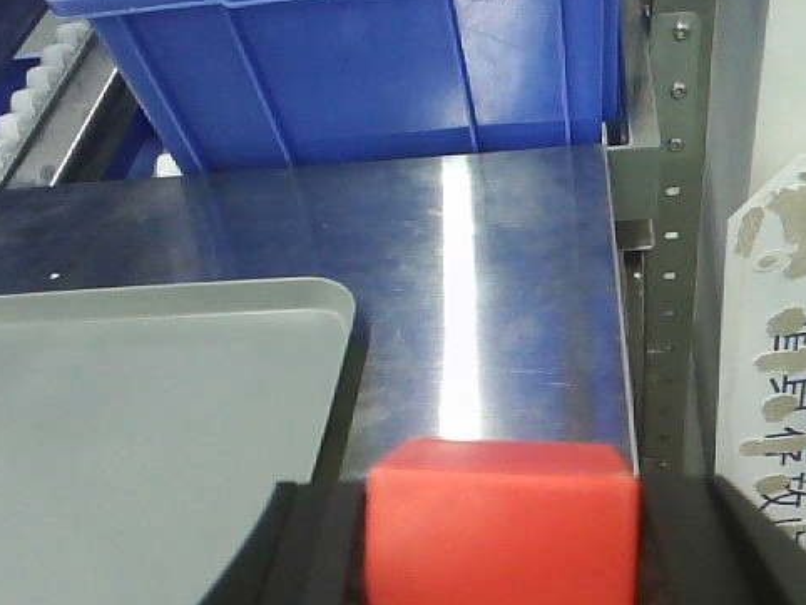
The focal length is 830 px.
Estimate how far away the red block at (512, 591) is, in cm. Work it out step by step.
Actual span ≈ 3.1 cm
Edges: (367, 588), (633, 595)
Span in the image = √((633 − 367)² + (595 − 588)²) = 266 px
Depth = focal length × actual span / span in the image = 830 × 3.1 / 266 = 9.7 cm
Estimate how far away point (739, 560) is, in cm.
9.3
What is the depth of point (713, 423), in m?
1.042
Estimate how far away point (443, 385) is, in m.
0.414
